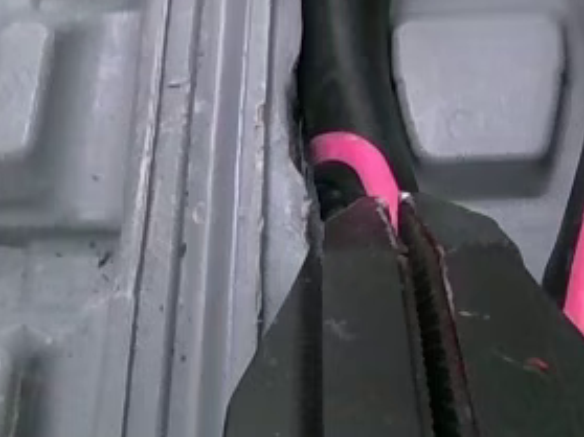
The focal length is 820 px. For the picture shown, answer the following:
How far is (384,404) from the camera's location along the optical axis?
0.203ft

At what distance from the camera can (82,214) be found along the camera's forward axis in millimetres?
126

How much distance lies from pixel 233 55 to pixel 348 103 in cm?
2.1

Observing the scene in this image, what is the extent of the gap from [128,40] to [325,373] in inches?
3.42

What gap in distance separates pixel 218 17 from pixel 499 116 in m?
0.046

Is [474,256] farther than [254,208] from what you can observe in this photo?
No

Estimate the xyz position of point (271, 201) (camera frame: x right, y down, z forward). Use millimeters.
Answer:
(-3, -3, 119)

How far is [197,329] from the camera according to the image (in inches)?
4.29

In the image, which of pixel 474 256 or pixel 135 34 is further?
pixel 135 34

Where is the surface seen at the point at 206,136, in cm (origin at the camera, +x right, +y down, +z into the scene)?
(-1.2, -1.2, 11.9)

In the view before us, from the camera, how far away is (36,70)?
13.8cm

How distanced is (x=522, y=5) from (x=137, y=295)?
7.8 centimetres

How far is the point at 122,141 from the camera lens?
5.05 inches

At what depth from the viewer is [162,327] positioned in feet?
0.356

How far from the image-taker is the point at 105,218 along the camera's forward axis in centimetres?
12.5

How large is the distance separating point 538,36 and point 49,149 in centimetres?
8.1

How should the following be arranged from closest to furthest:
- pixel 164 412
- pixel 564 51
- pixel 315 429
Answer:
pixel 315 429, pixel 164 412, pixel 564 51

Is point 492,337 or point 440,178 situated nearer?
point 492,337

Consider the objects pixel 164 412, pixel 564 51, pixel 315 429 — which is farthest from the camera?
pixel 564 51

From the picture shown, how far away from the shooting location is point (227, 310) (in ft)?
0.366

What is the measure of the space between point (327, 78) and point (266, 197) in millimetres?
20

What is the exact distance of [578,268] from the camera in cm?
10.1

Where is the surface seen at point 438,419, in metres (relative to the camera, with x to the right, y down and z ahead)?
(0.011, 0.015, 0.064)
